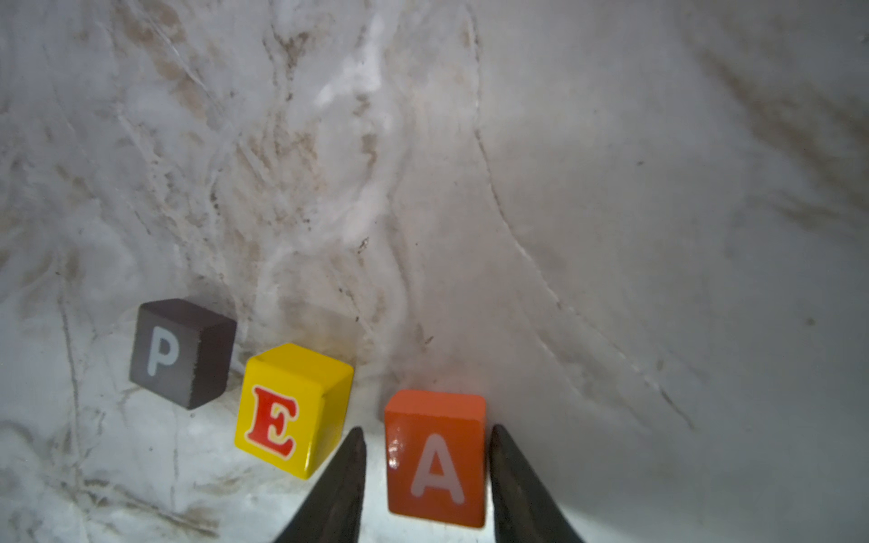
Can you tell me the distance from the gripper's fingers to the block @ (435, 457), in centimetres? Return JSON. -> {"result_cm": 0.9}
